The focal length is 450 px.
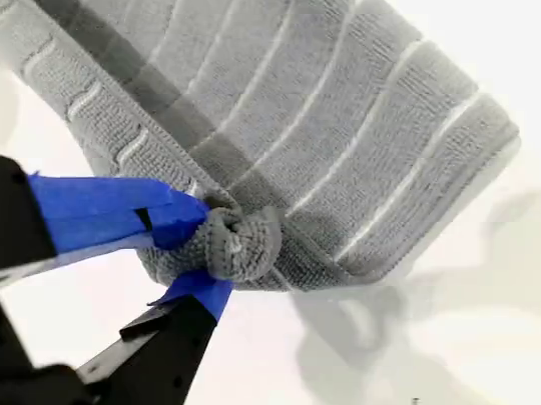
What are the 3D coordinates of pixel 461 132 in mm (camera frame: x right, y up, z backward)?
(69, 25, -163)

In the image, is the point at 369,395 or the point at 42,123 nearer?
the point at 369,395

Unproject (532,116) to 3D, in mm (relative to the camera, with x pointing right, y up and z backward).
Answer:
(90, 30, -156)

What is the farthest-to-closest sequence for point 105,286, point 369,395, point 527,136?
point 105,286 → point 369,395 → point 527,136

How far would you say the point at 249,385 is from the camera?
0.758ft

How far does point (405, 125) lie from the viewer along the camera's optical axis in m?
0.171

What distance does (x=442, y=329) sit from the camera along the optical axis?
188 mm

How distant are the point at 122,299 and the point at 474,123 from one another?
0.639 ft

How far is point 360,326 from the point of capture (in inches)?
7.91

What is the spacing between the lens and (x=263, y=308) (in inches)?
8.74

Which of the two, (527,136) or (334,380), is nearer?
(527,136)

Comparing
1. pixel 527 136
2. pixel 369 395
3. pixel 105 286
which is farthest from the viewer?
pixel 105 286

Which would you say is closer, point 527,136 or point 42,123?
point 527,136

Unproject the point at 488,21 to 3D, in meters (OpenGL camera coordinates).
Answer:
(0.074, 0.062, -0.153)

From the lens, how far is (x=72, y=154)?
265mm

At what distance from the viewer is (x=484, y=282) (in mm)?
178

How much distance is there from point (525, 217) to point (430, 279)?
43mm

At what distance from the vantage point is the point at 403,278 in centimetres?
18.9

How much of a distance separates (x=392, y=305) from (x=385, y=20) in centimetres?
11.5

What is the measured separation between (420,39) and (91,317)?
0.736 feet

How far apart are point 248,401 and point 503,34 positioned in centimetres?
19.8

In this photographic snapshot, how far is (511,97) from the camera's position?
0.157 meters
